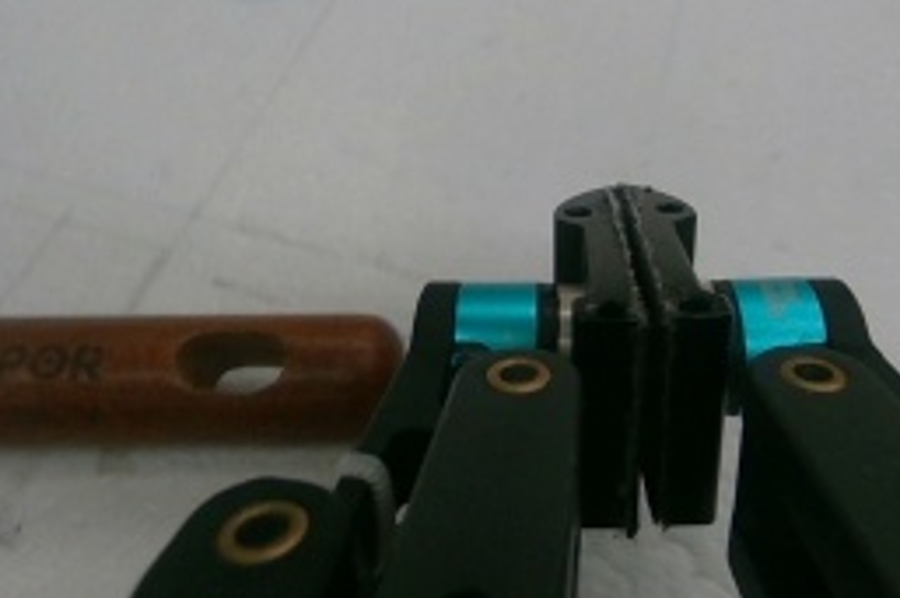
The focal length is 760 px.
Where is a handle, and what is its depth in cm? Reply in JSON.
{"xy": [96, 375], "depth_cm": 10.5}
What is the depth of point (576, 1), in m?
0.17
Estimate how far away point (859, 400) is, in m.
0.06
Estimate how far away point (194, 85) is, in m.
0.15
